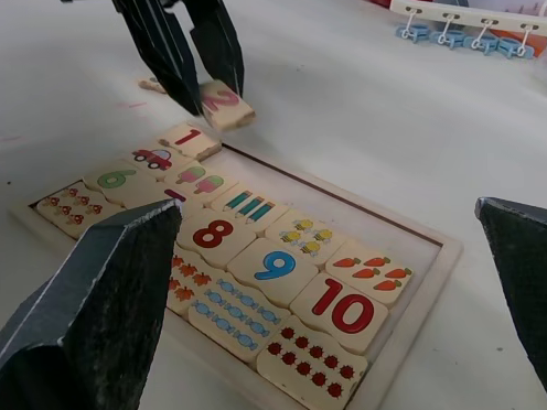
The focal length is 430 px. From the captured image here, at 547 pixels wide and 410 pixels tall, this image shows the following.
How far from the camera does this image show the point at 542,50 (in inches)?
17.86

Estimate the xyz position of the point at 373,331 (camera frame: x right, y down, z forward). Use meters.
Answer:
(0.041, 0.051, 0.176)

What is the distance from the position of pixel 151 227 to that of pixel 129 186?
0.545ft

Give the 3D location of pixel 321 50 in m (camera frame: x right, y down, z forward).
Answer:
(0.050, -0.162, 0.440)

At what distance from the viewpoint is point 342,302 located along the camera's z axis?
0.611 feet

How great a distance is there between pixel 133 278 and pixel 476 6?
539 millimetres

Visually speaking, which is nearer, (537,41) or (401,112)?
(401,112)

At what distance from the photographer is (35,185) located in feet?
0.801

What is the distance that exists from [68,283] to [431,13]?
50.8 cm

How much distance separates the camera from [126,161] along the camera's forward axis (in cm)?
26.0

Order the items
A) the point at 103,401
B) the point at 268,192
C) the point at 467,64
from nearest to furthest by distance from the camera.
the point at 103,401 < the point at 268,192 < the point at 467,64

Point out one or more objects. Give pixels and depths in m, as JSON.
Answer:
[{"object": "puzzle board", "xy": [397, 288], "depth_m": 0.193}]

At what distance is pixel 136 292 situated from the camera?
3.04 inches

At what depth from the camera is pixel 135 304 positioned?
7.7 centimetres

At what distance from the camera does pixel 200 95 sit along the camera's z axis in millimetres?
232

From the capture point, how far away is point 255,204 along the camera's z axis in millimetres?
233

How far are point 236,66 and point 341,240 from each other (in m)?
0.112

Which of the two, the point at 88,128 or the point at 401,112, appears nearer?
the point at 88,128
